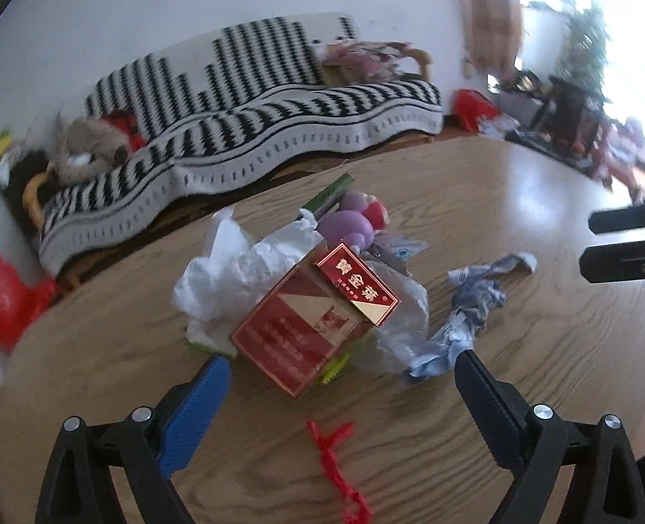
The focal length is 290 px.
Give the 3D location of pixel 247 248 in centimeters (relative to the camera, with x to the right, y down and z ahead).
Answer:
(-5.9, -1.1, 21.8)

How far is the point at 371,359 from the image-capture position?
0.620 ft

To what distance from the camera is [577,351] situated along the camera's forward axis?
16.4 cm

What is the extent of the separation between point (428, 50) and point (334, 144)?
4.966ft

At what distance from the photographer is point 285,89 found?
1.178 m

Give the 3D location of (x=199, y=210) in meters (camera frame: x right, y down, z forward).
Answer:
(-0.389, -0.166, 0.837)

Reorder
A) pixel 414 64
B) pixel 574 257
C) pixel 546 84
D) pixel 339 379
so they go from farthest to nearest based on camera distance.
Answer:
pixel 546 84
pixel 414 64
pixel 574 257
pixel 339 379

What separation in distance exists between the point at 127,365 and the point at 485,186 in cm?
52.5

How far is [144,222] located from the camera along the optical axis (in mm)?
770

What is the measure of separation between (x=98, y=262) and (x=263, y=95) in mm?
992

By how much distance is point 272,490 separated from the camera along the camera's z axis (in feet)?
0.464

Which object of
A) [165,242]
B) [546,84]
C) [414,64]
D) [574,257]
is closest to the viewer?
[574,257]

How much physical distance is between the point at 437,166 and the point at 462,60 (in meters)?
2.167

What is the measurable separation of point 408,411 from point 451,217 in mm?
245

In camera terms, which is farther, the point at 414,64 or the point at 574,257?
the point at 414,64

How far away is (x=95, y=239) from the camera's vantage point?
713 millimetres

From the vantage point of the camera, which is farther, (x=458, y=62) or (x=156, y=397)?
(x=458, y=62)

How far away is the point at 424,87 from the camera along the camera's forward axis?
3.160ft

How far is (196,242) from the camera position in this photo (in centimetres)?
37.3

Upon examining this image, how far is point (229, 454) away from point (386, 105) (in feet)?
3.527

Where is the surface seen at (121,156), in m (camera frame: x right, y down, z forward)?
(-0.721, -0.382, 0.782)

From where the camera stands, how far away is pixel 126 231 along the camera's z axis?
75.3cm

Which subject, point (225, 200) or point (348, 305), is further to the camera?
point (225, 200)
